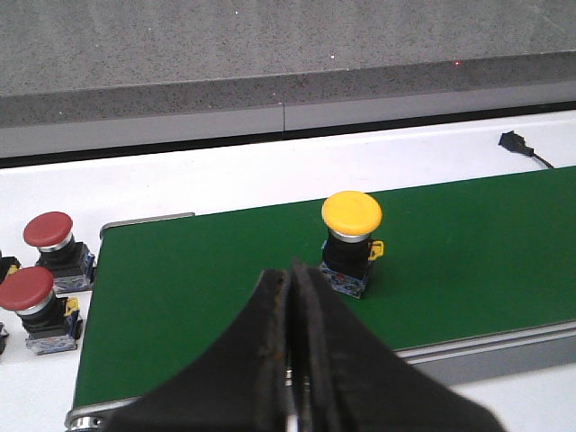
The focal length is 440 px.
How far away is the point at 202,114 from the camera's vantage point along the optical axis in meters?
0.545

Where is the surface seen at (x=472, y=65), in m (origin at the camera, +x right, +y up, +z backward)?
(0.219, 0.157, -0.533)

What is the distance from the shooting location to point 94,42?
1.871 ft

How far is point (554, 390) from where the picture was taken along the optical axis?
1.099 ft

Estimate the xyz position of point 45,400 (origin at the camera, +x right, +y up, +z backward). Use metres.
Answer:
(-0.184, -0.154, -0.335)

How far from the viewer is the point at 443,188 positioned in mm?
401

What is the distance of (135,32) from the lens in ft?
1.942

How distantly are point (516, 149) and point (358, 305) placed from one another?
34.8cm

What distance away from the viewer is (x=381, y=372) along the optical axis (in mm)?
69

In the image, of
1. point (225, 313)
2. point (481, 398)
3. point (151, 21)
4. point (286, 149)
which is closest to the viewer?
point (225, 313)

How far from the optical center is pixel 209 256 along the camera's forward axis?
35.0 centimetres

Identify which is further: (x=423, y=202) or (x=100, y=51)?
(x=100, y=51)

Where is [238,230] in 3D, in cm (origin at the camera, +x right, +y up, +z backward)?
(-4.3, -2.9, -36.9)

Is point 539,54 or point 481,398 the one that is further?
point 539,54

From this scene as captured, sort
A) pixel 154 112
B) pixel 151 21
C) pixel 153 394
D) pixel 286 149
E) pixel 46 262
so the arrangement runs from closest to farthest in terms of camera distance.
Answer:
pixel 153 394
pixel 46 262
pixel 154 112
pixel 286 149
pixel 151 21

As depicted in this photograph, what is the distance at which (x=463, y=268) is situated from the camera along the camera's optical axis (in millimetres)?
337

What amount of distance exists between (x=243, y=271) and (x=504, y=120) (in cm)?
43.9

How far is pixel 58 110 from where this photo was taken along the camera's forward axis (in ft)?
1.643

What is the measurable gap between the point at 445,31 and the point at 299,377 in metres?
0.580

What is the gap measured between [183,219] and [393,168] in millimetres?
267

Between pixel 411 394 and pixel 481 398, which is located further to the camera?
pixel 481 398

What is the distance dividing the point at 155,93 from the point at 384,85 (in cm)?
27.0

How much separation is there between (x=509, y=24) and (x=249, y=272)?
0.505m
